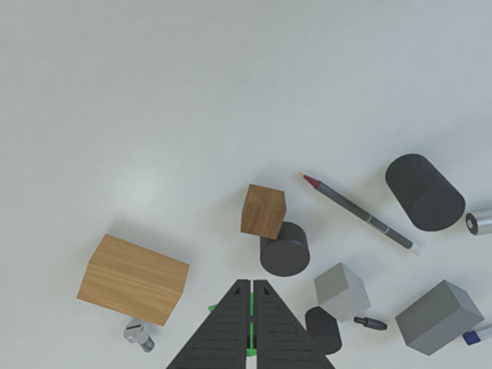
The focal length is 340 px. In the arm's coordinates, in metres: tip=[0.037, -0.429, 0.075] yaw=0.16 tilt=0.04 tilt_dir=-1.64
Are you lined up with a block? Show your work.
Block: pixel (341, 293)
Spot straight below the gripper: (254, 160)
Error right in the picture ≈ 0.070 m
Error up in the picture ≈ -0.101 m
Picture right, in the arm's axes = (cos(yaw), sin(yaw)) = (cos(0.16), sin(0.16)) = (0.987, 0.159)
Picture up, in the arm's axes = (-sin(yaw), cos(yaw)) = (-0.159, 0.987)
Move = error right × picture right + error up × picture up = 0.070 × (0.987, 0.159) + (-0.101) × (-0.159, 0.987) = (0.085, -0.089) m
New position = tip + move = (0.037, -0.429) + (0.085, -0.089) = (0.122, -0.518) m
Length of the move = √(0.085² + (-0.089)²) = 0.123 m
Lined up (within 0.02 m)? 0.123 ≥ 0.02, so no
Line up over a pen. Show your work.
Pen: pixel (363, 214)
Spot straight below the gripper: (254, 160)
Error right in the picture ≈ 0.082 m
Error up in the picture ≈ -0.042 m
Picture right, in the arm's axes = (cos(yaw), sin(yaw)) = (cos(0.16), sin(0.16)) = (0.987, 0.159)
Picture up, in the arm's axes = (-sin(yaw), cos(yaw)) = (-0.159, 0.987)
Move = error right × picture right + error up × picture up = 0.082 × (0.987, 0.159) + (-0.042) × (-0.159, 0.987) = (0.088, -0.028) m
New position = tip + move = (0.037, -0.429) + (0.088, -0.028) = (0.125, -0.457) m
Length of the move = √(0.088² + (-0.028)²) = 0.092 m
Lined up to begin with (within 0.02 m)? 0.092 ≥ 0.02, so no
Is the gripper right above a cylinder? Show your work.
Cylinder: pixel (285, 251)
Spot straight below the gripper: (254, 160)
Error right in the picture ≈ 0.024 m
Error up in the picture ≈ -0.065 m
Picture right, in the arm's axes = (cos(yaw), sin(yaw)) = (cos(0.16), sin(0.16)) = (0.987, 0.159)
Picture up, in the arm's axes = (-sin(yaw), cos(yaw)) = (-0.159, 0.987)
Move = error right × picture right + error up × picture up = 0.024 × (0.987, 0.159) + (-0.065) × (-0.159, 0.987) = (0.034, -0.060) m
New position = tip + move = (0.037, -0.429) + (0.034, -0.060) = (0.071, -0.489) m
Length of the move = √(0.034² + (-0.060)²) = 0.069 m
Lined up (within 0.02 m)? 0.069 ≥ 0.02, so no
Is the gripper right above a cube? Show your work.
Cube: pixel (263, 211)
Spot straight below the gripper: (254, 160)
Error right in the picture ≈ 0.007 m
Error up in the picture ≈ -0.026 m
Picture right, in the arm's axes = (cos(yaw), sin(yaw)) = (cos(0.16), sin(0.16)) = (0.987, 0.159)
Picture up, in the arm's axes = (-sin(yaw), cos(yaw)) = (-0.159, 0.987)
Move = error right × picture right + error up × picture up = 0.007 × (0.987, 0.159) + (-0.026) × (-0.159, 0.987) = (0.011, -0.025) m
New position = tip + move = (0.037, -0.429) + (0.011, -0.025) = (0.048, -0.454) m
Length of the move = √(0.011² + (-0.025)²) = 0.027 m
Lined up (within 0.02 m)? 0.027 ≥ 0.02, so no
